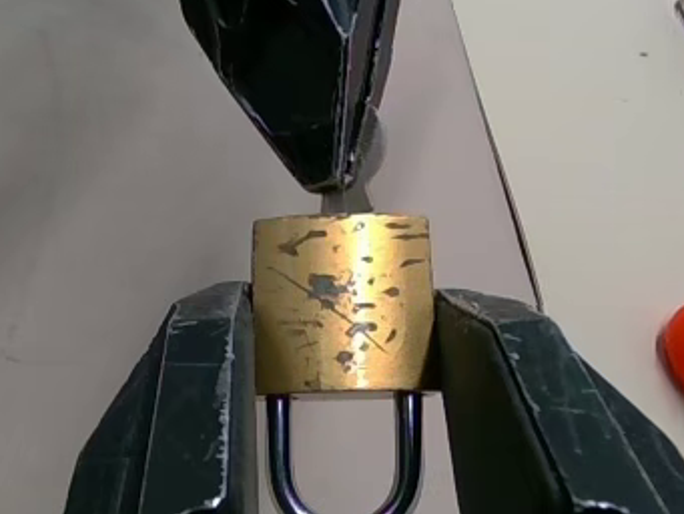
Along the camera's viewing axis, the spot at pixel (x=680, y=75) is 432 mm out.
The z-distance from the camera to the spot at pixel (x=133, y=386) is 80 mm.
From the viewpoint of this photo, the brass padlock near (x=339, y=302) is 97 mm away.
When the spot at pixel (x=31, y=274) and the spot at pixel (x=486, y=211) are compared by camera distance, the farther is the spot at pixel (x=486, y=211).
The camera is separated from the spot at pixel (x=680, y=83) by 428 mm.
